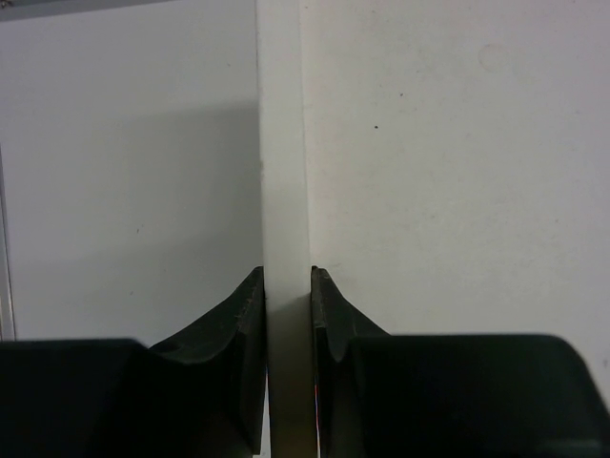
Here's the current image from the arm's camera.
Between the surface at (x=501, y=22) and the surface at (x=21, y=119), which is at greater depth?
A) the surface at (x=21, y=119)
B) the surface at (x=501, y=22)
A
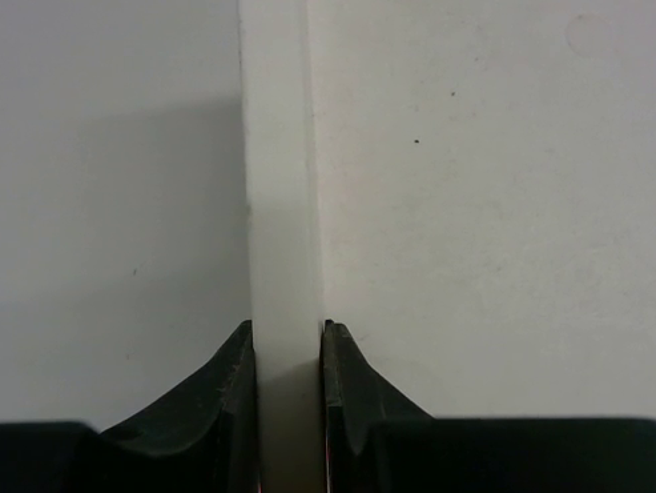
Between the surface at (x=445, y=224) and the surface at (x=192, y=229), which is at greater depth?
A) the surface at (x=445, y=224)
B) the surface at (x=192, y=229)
B
